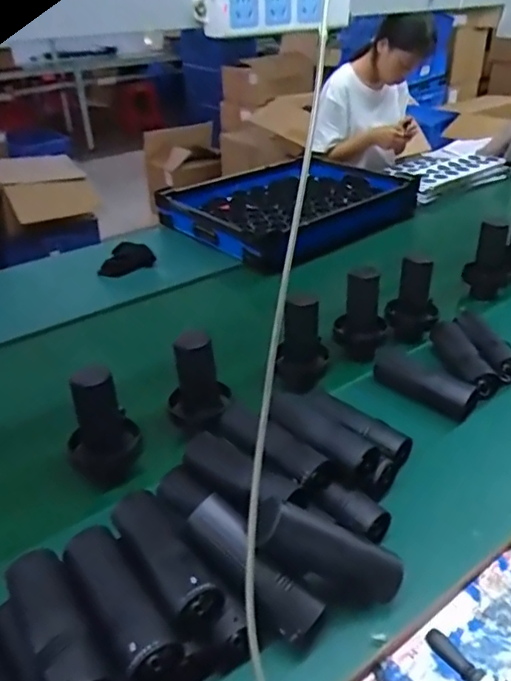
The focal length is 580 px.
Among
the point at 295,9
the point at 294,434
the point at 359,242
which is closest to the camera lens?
the point at 295,9

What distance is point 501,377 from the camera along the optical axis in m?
0.956

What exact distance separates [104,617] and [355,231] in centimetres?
128.3

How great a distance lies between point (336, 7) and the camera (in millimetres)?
606

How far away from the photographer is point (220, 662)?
58.5cm

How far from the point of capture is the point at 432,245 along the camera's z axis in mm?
1838

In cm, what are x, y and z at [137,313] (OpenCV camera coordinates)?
(-26.1, -6.1, 127.6)

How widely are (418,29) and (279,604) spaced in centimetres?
196.1

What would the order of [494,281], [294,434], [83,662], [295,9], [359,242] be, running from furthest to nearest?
[359,242] > [494,281] > [294,434] > [295,9] > [83,662]

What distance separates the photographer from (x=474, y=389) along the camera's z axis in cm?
88.3

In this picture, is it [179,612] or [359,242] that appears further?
[359,242]

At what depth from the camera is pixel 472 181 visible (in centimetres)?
188.5

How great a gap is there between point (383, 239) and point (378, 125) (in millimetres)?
545

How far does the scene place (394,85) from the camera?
210.9 centimetres

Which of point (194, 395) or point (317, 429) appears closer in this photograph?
point (317, 429)

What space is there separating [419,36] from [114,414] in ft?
5.923

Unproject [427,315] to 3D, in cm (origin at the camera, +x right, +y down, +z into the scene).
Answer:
(32.3, -4.7, 107.7)

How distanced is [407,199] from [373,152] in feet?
1.479

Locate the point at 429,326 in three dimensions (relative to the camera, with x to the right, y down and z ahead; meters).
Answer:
(0.325, -0.026, 1.074)

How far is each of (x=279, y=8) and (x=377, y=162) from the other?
1595mm

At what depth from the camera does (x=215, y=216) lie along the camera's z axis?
1604 mm

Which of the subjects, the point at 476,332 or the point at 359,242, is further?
the point at 359,242

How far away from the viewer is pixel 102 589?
1.939 feet
